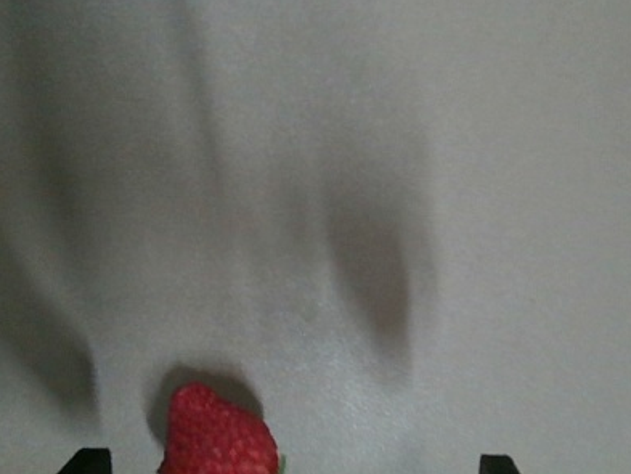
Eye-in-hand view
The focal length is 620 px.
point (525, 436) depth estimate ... 0.193 metres
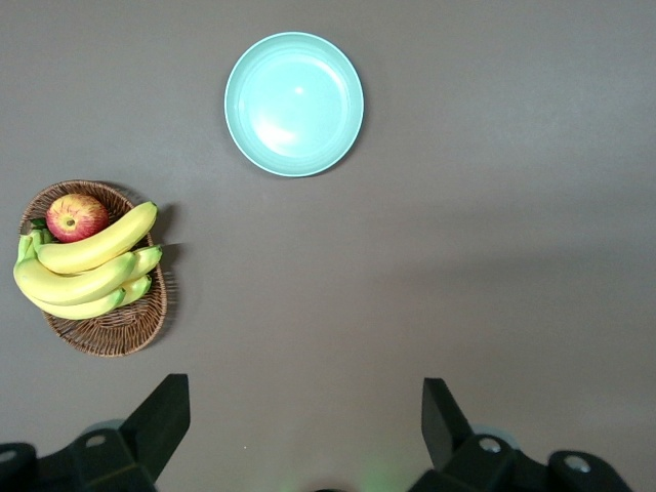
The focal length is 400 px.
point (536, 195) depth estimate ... 0.606 metres
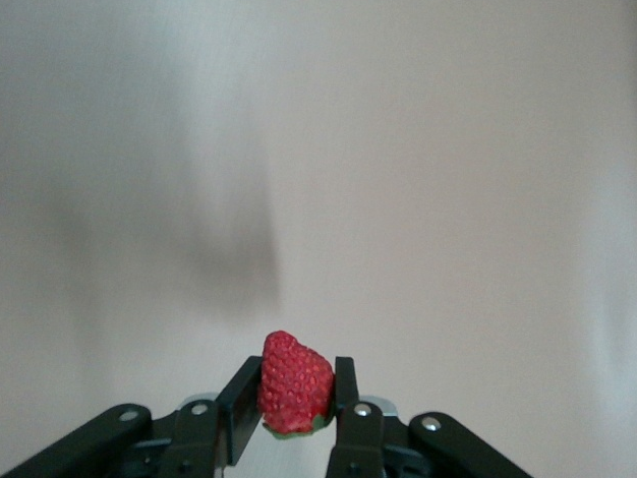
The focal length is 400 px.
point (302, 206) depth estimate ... 0.230 metres
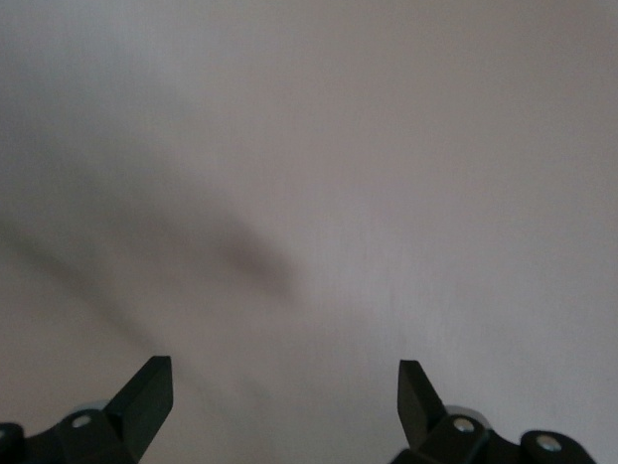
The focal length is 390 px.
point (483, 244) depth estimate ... 0.247 metres
